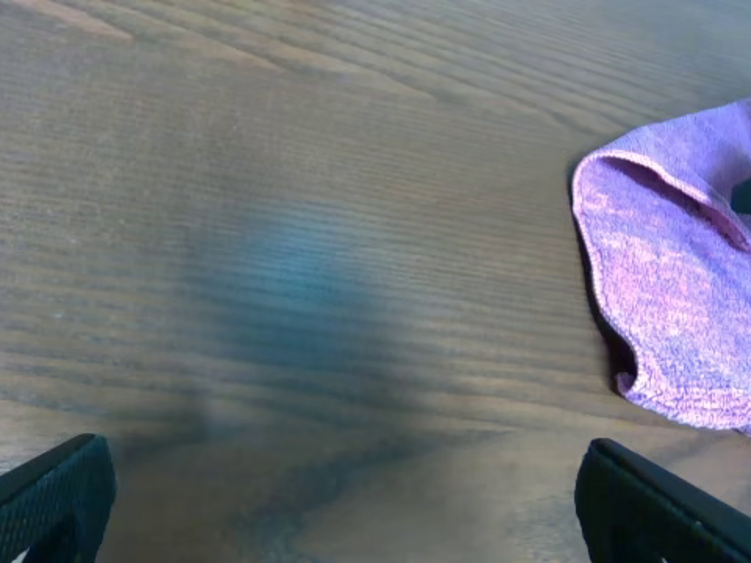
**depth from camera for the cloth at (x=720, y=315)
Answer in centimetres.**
Approximately 26.3 cm.

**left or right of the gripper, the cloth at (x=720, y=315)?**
Right.

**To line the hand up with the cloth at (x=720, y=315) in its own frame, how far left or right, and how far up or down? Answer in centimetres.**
19.9 cm right, then 5.9 cm down.

